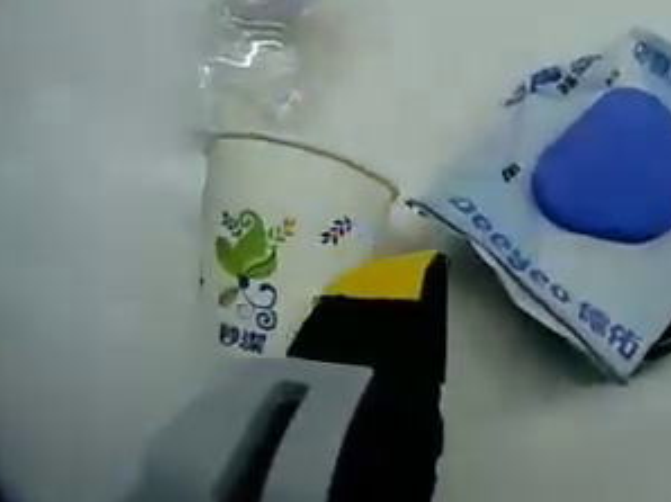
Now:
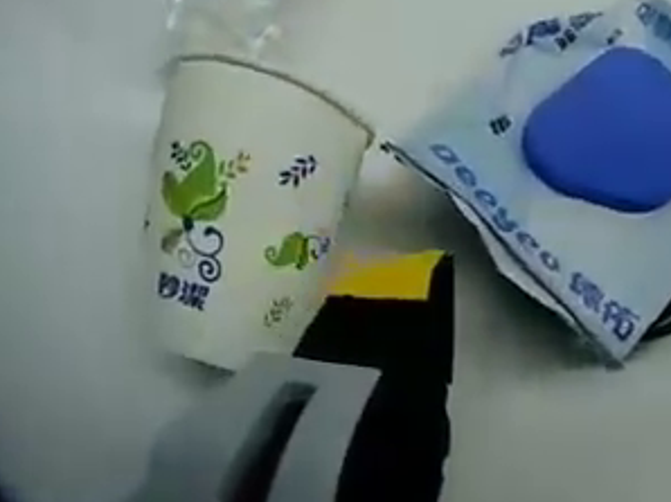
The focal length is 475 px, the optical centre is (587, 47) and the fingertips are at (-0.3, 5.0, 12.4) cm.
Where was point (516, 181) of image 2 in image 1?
[527, 222]
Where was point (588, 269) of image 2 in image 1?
[595, 298]
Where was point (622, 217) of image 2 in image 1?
[624, 248]
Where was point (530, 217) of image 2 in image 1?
[541, 254]
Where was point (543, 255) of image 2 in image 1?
[554, 288]
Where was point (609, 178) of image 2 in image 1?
[611, 213]
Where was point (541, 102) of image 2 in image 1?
[547, 147]
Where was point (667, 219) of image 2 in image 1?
[666, 248]
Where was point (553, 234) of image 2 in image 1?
[562, 268]
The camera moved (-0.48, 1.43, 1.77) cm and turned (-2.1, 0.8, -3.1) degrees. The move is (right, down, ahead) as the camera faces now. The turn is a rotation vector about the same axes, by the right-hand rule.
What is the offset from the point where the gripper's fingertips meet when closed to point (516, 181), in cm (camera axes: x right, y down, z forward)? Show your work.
Match in image 1: (527, 222)
Lens distortion: too large to triangulate
Depth by eye ≈ 16.9 cm
Right of the camera ≈ -2.6 cm
Down from the camera ≈ 4.9 cm
Offset = (right, down, depth) − fingertips = (-2.6, 4.9, 16.9) − (-0.3, 5.0, 12.4) = (-2.3, -0.1, 4.5) cm
Would closing now pinch that exact spot? no
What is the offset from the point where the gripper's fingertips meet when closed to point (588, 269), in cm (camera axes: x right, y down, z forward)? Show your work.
Match in image 1: (595, 298)
Lens distortion: large, but it mostly cancels out here
With the camera's turn undone = (595, 298) rotated by (2.1, -0.8, 3.1) degrees = (575, 276)
Parallax in x = 575 − 588 = -13 px
Pixels from centre = 575 − 587 = -12 px
Depth = (focal length × move right − pixels from centre × move ahead) ÷ parallax = (475 × (-0.48) − (-12) × 1.77) ÷ (-13) = (-228 − (-21.24)) ÷ (-13) = -206.76 ÷ (-13) = 15.9 cm
Right of the camera ≈ 0.1 cm
Down from the camera ≈ 8.0 cm
Offset = (right, down, depth) − fingertips = (0.1, 8.0, 15.9) − (-0.3, 5.0, 12.4) = (0.4, 3.0, 3.5) cm
Would closing now pinch that exact spot? no
